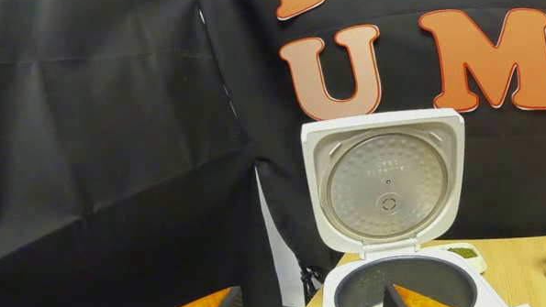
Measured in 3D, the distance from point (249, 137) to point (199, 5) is 66.5 centimetres.
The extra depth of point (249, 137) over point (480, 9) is 58.6 centimetres.
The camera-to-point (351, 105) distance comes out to 82.0 centimetres.
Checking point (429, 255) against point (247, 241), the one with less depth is point (429, 255).
